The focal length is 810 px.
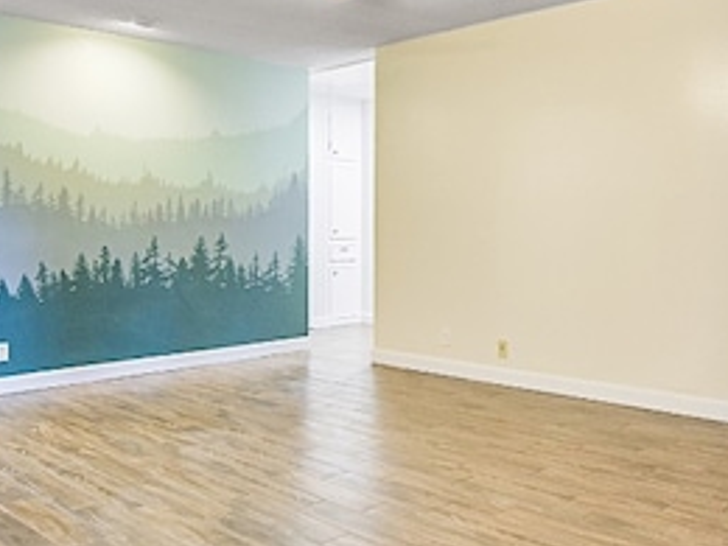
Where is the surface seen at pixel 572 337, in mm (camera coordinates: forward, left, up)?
(5237, -1358, -402)

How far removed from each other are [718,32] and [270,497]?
11.2 ft

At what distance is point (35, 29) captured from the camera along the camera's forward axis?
556cm

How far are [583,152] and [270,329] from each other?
320 cm

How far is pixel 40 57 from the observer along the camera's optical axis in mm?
5596

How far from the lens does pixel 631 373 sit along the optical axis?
4.93m

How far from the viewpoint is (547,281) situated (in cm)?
536

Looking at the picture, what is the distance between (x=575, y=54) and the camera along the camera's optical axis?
201 inches

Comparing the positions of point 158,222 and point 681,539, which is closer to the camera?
point 681,539

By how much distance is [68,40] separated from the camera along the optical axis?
571 cm

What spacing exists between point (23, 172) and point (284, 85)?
235cm

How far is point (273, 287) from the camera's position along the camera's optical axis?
7.07 meters

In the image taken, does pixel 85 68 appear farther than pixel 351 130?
No

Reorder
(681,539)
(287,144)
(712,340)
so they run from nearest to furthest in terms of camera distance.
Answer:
(681,539), (712,340), (287,144)

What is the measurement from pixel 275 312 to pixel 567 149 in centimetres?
303

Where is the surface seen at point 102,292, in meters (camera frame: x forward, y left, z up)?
(6.00, 1.87, -0.12)

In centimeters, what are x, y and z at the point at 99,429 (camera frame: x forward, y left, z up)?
(461, 143, -84)

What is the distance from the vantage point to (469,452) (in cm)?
407

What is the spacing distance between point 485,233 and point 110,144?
2.80 m

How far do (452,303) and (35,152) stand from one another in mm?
3091

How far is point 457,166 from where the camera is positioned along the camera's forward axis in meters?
5.90

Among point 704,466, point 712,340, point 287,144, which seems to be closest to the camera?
point 704,466

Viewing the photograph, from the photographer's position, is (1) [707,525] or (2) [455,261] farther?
(2) [455,261]
